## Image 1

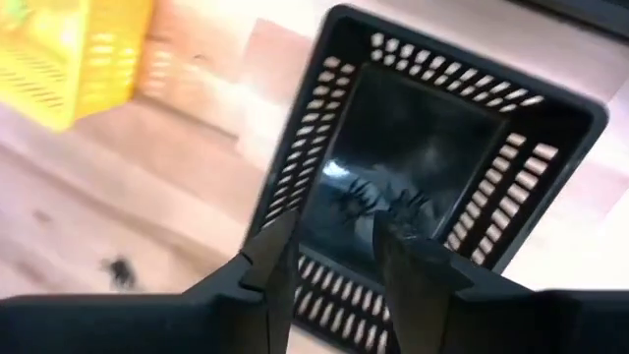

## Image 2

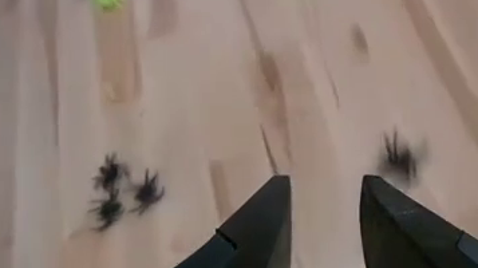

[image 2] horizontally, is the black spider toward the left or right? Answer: left
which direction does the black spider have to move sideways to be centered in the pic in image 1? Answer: right
